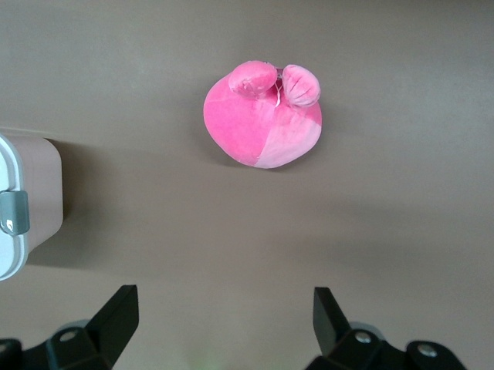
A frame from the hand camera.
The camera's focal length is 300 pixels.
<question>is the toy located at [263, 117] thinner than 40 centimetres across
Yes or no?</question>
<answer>Yes.</answer>
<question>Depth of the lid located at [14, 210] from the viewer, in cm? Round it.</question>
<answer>42 centimetres.</answer>
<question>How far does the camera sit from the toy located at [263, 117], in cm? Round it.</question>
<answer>40 centimetres.</answer>
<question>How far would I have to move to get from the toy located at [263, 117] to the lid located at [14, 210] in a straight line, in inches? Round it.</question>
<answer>15 inches.</answer>
